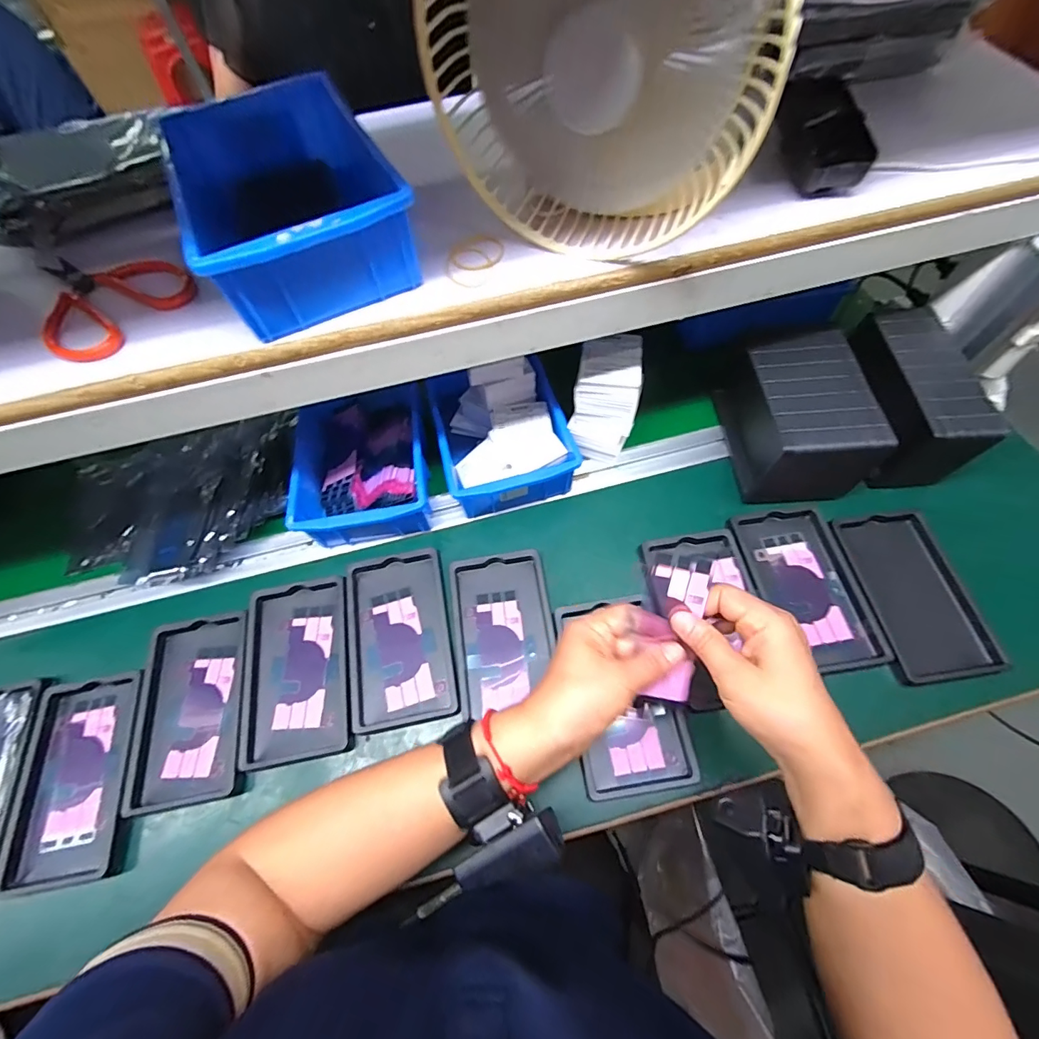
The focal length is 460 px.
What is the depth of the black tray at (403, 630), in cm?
43.9
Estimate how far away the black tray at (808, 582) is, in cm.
44.9
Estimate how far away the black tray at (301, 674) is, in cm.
43.2
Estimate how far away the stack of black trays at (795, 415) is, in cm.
47.7
